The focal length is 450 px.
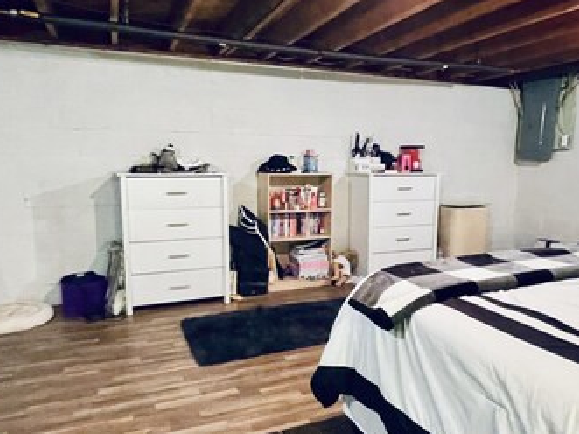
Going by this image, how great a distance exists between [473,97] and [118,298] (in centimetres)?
430

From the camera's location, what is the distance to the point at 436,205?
179 inches

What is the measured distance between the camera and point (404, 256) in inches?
178

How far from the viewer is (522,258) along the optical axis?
6.63 ft

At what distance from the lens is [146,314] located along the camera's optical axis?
141 inches

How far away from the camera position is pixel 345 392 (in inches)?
66.6

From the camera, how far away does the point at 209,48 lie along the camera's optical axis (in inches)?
161

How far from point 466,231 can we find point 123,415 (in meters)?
3.82

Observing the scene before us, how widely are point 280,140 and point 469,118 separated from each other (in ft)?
7.66

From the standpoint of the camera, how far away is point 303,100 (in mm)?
4473

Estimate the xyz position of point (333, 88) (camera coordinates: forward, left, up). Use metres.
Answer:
(4.58, -0.46, 1.28)

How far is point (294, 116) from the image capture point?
445cm

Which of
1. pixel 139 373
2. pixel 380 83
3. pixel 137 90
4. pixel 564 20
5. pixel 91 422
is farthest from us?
pixel 380 83

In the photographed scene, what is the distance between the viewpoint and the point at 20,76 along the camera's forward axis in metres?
3.64

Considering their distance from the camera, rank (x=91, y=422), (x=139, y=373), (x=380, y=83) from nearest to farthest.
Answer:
(x=91, y=422) < (x=139, y=373) < (x=380, y=83)

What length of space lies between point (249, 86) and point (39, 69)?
168cm

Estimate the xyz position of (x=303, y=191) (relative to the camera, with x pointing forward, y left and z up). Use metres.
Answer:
(4.32, -0.15, 0.23)

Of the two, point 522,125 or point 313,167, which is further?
point 522,125

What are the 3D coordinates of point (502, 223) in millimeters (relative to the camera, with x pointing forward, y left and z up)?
(5460, -2647, -84)

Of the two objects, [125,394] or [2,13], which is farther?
[2,13]

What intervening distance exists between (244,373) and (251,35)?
251cm

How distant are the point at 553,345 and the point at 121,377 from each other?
220 cm

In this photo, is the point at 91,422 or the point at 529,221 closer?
the point at 91,422
